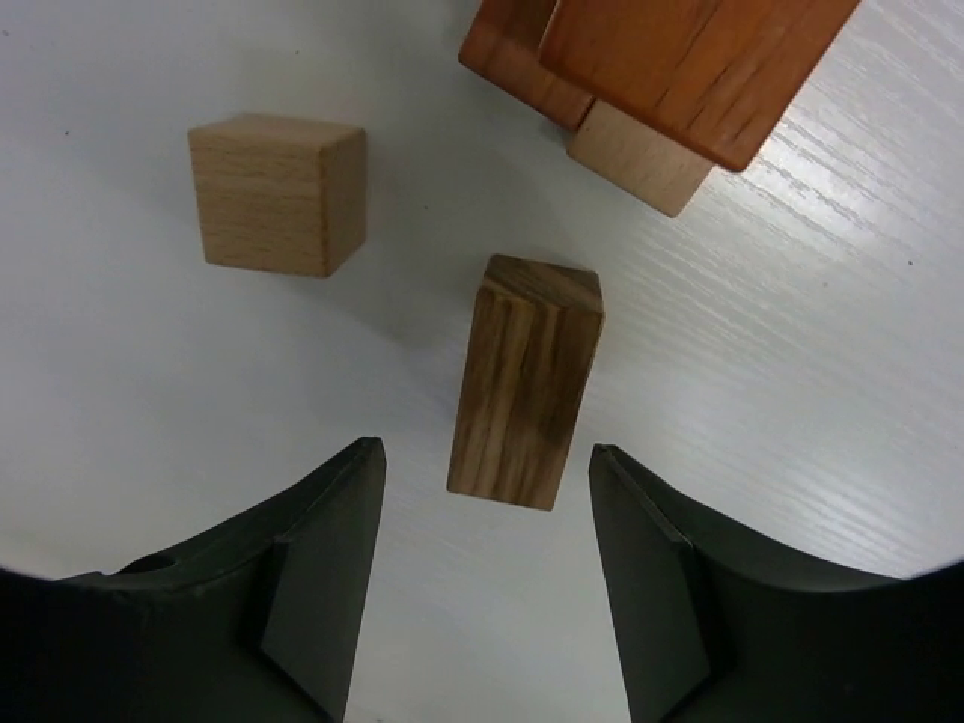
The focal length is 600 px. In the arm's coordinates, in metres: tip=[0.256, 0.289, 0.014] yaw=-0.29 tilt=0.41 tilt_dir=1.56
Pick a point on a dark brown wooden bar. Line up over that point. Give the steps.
Dark brown wooden bar: pixel (526, 377)
Spot straight below the gripper: (483, 448)
Gap right in the image ~ 0.010 m
Gap up in the image ~ 0.022 m
Image right, in the arm's axes = (cos(yaw), sin(yaw)) = (cos(-0.29), sin(-0.29)) = (0.958, -0.286)
Image up, in the arm's axes = (-sin(yaw), cos(yaw)) = (0.286, 0.958)
Move = gap right * image right + gap up * image up = 0.010 * (0.958, -0.286) + 0.022 * (0.286, 0.958) = (0.016, 0.018) m
Target = tip + move = (0.256, 0.289) + (0.016, 0.018) = (0.272, 0.307) m
Distance to move = sqrt(0.016**2 + 0.018**2) = 0.024 m
Lined up to begin with (within 0.02 m)? 0.024 >= 0.02, so no
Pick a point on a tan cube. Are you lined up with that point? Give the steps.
Tan cube: pixel (276, 196)
Spot straight below the gripper: (483, 448)
Gap right in the image ~ -0.044 m
Gap up in the image ~ 0.063 m
Image right, in the arm's axes = (cos(yaw), sin(yaw)) = (cos(-0.29), sin(-0.29)) = (0.958, -0.286)
Image up, in the arm's axes = (-sin(yaw), cos(yaw)) = (0.286, 0.958)
Move = gap right * image right + gap up * image up = -0.044 * (0.958, -0.286) + 0.063 * (0.286, 0.958) = (-0.024, 0.073) m
Target = tip + move = (0.256, 0.289) + (-0.024, 0.073) = (0.232, 0.362) m
Distance to move = sqrt((-0.024)**2 + 0.073**2) = 0.077 m
Lined up (within 0.02 m)? 0.077 >= 0.02, so no
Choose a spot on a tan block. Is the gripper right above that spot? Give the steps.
Tan block: pixel (640, 158)
Spot straight below the gripper: (483, 448)
Gap right in the image ~ 0.034 m
Gap up in the image ~ 0.069 m
Image right, in the arm's axes = (cos(yaw), sin(yaw)) = (cos(-0.29), sin(-0.29)) = (0.958, -0.286)
Image up, in the arm's axes = (-sin(yaw), cos(yaw)) = (0.286, 0.958)
Move = gap right * image right + gap up * image up = 0.034 * (0.958, -0.286) + 0.069 * (0.286, 0.958) = (0.052, 0.056) m
Target = tip + move = (0.256, 0.289) + (0.052, 0.056) = (0.308, 0.345) m
Distance to move = sqrt(0.052**2 + 0.056**2) = 0.076 m
Lined up (within 0.02 m)? 0.076 >= 0.02, so no
